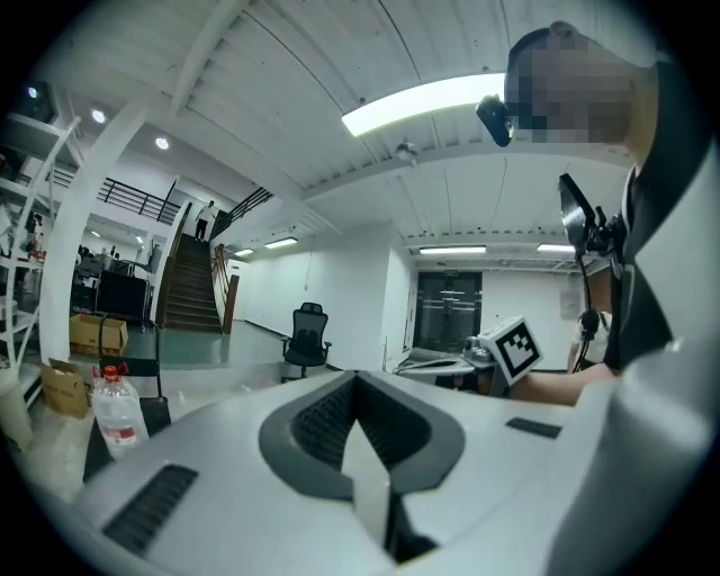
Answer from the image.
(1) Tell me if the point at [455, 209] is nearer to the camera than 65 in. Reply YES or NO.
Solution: NO
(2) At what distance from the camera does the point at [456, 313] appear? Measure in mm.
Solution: approximately 4489 mm
